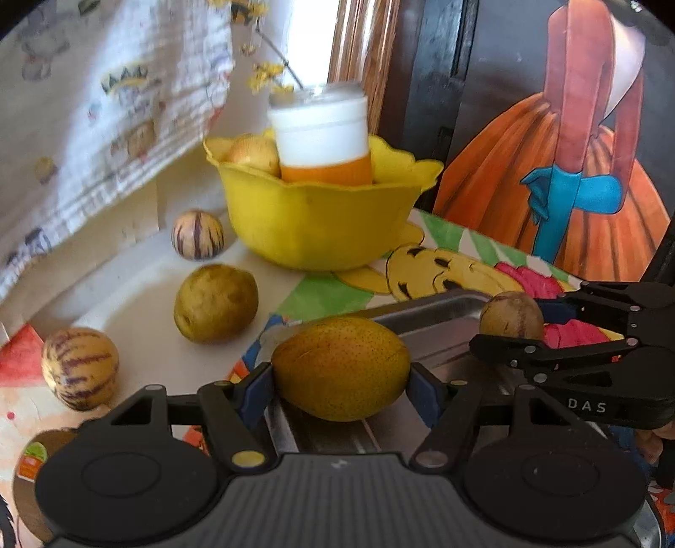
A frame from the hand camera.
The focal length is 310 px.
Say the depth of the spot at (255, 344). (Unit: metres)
Around 0.205 metres.
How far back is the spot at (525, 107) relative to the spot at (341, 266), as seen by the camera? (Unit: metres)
Approximately 0.170 metres.
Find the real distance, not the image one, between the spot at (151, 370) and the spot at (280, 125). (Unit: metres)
It comes to 0.200 metres.
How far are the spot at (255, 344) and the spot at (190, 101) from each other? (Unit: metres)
Estimated: 0.205 metres.
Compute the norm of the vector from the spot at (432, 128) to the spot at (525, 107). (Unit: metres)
Close to 0.196 metres.
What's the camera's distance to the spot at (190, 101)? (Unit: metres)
Roughly 0.202 metres.
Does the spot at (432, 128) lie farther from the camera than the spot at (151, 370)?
yep
